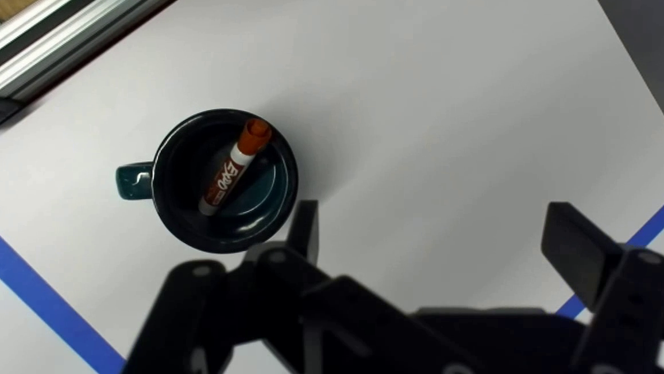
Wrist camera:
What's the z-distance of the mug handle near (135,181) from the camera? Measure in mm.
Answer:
The depth is 304 mm.
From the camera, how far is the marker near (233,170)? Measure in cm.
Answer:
Roughly 32 cm.
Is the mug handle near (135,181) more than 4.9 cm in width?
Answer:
no
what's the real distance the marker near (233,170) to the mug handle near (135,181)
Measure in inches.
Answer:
It comes to 3 in.
